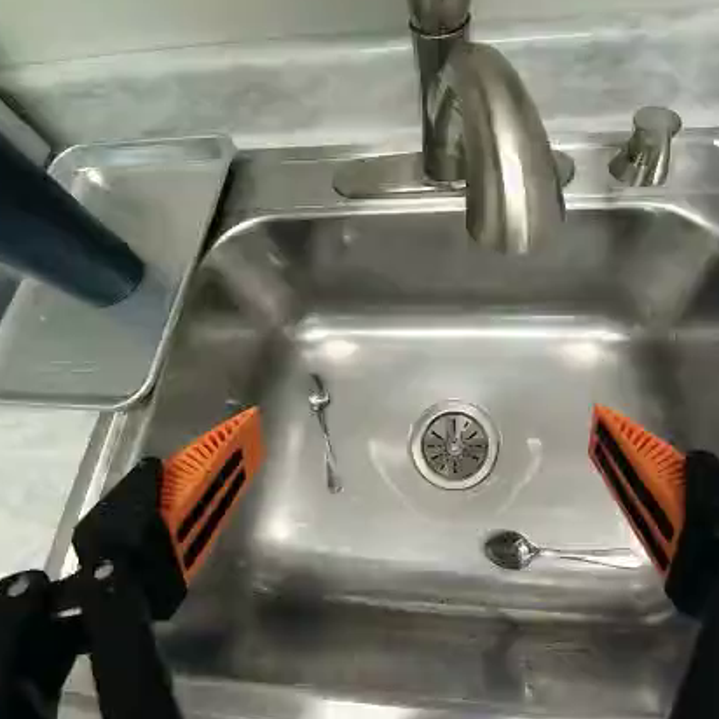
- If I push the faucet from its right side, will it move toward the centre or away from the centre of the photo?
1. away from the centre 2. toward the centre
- 2
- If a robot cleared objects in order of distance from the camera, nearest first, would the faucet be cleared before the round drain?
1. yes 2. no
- 1
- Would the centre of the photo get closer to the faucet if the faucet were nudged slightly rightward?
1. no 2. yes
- 1
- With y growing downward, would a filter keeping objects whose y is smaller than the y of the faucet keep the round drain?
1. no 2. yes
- 1
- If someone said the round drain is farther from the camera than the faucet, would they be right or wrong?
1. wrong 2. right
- 2
